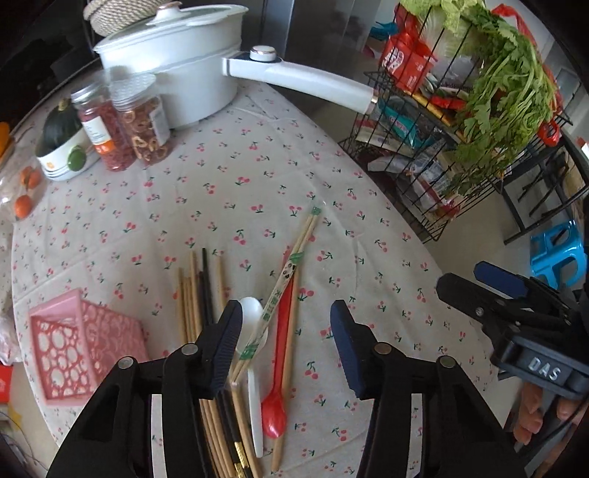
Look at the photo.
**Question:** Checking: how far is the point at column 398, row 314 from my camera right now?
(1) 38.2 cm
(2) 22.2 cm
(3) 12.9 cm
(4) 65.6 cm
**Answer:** 2

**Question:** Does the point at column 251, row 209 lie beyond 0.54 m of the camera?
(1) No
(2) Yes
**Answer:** 1

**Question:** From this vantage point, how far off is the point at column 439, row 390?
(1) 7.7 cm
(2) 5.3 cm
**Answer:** 2

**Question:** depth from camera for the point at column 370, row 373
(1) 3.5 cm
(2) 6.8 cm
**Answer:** 2

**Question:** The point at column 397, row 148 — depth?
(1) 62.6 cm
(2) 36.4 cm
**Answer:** 2

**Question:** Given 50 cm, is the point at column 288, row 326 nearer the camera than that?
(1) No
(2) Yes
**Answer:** 2

